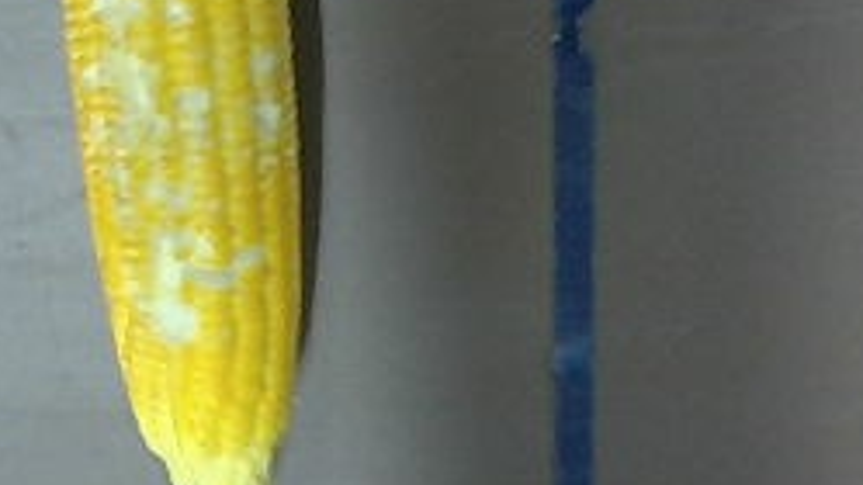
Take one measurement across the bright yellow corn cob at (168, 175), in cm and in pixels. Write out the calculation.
True span: about 4.7 cm
Endpoints: (86, 181), (297, 167)
Span in the image = sqrt((297 - 86)^2 + (181 - 167)^2) = 211 px
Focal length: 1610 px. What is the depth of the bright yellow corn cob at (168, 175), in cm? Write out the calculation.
Distance from the camera = focal length * true span / span in the image = 1610 * 4.7 / 211 = 35.9 cm
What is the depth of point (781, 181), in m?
0.391
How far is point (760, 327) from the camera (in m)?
0.402
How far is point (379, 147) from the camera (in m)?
0.394
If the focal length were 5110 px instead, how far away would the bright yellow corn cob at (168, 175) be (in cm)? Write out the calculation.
Distance from the camera = focal length * true span / span in the image = 5110 * 4.7 / 211 = 113.8 cm
